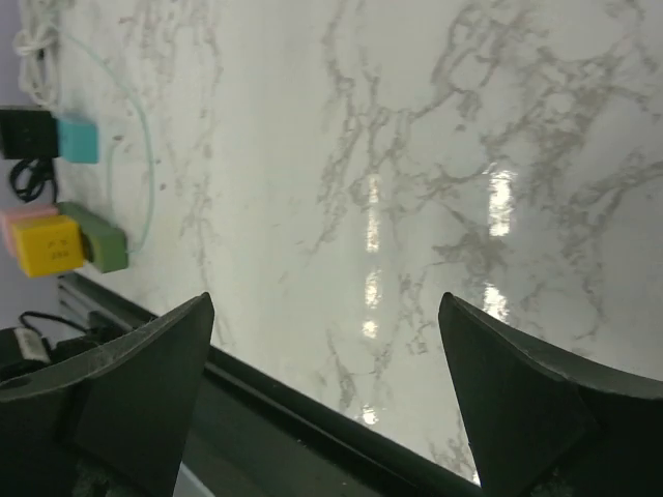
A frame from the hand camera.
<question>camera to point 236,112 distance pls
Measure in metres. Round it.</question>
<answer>0.29m.</answer>
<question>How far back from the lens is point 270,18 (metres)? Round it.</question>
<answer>0.25m.</answer>
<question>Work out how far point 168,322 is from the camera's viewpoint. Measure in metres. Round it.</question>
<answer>0.11m.</answer>
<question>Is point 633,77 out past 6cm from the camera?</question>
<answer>Yep.</answer>
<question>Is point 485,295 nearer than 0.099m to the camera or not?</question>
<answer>Nope.</answer>
